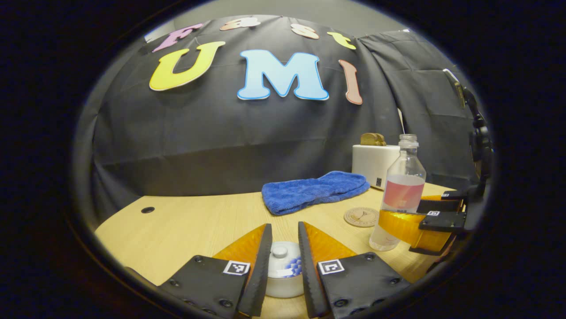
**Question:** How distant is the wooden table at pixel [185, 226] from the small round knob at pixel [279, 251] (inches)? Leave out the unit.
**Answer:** 11.2

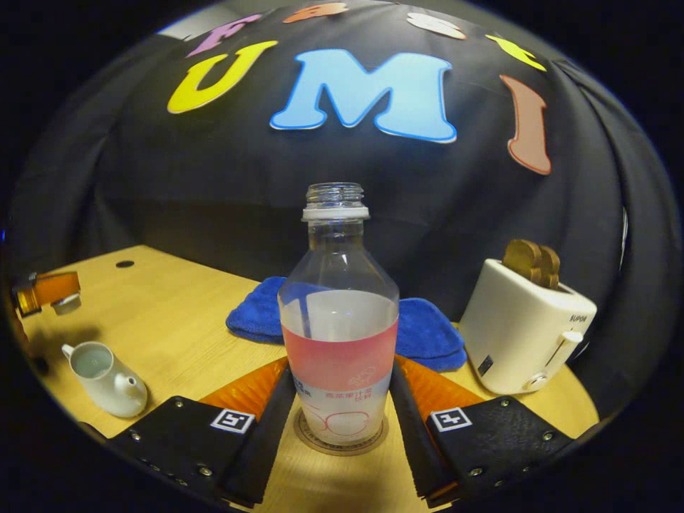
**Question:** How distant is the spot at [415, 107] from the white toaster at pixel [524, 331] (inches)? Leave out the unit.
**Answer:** 18.0

